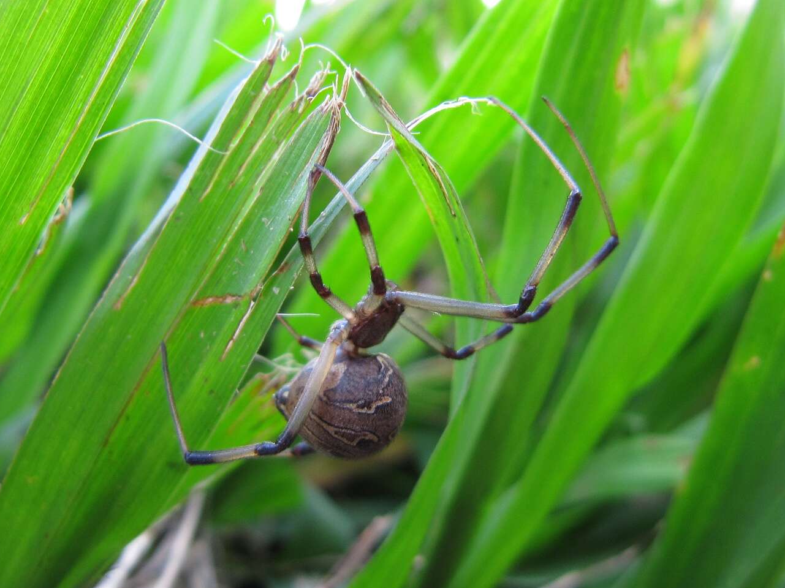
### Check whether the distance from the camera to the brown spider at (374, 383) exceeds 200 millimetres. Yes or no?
no

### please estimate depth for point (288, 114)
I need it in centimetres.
5.0

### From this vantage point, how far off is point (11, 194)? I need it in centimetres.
5.0

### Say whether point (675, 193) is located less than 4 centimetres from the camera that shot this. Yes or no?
no

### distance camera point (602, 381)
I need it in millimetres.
66

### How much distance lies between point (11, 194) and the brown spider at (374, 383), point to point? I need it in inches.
1.1

